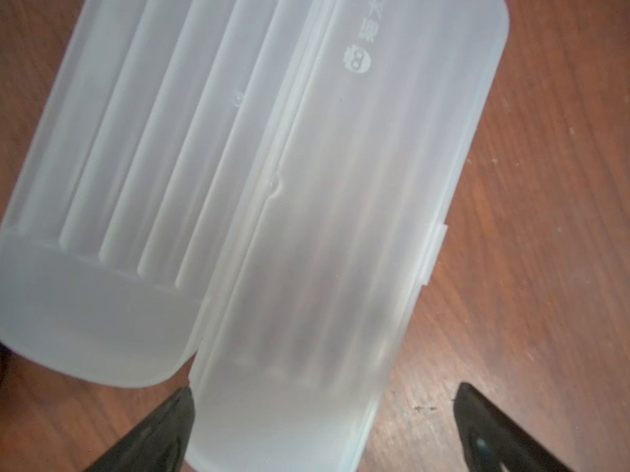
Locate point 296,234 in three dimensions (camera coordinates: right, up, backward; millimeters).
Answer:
(-8, 0, -116)

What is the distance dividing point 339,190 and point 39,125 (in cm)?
12.7

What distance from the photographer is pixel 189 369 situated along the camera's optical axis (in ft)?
0.389

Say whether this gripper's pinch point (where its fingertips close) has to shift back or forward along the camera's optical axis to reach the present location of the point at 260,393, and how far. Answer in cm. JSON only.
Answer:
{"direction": "forward", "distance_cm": 2.1}

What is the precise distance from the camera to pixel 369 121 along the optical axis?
0.389 ft

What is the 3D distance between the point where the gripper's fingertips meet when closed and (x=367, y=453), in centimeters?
5.7

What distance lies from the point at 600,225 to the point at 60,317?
0.831ft

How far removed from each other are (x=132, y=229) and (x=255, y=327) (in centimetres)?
6.3

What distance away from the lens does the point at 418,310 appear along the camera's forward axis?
125 millimetres

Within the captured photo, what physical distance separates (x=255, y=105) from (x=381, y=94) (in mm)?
56

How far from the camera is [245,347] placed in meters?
0.114

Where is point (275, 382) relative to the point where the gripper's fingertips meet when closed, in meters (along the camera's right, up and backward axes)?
(-0.022, -0.007, -0.021)

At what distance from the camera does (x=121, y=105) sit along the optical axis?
0.114 metres

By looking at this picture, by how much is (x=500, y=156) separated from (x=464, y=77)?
0.040 m

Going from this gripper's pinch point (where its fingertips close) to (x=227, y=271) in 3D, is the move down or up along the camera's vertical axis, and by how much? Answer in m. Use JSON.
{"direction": "up", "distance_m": 0.039}

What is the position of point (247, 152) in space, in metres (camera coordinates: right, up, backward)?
(-0.028, 0.033, -0.115)

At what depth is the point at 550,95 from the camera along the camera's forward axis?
0.131 metres

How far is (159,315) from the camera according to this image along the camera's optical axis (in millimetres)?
111

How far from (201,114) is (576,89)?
0.183 m

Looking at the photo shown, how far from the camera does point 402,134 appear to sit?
0.393 ft

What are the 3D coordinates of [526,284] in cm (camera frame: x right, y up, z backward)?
(10.7, -2.3, -12.9)

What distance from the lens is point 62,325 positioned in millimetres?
110
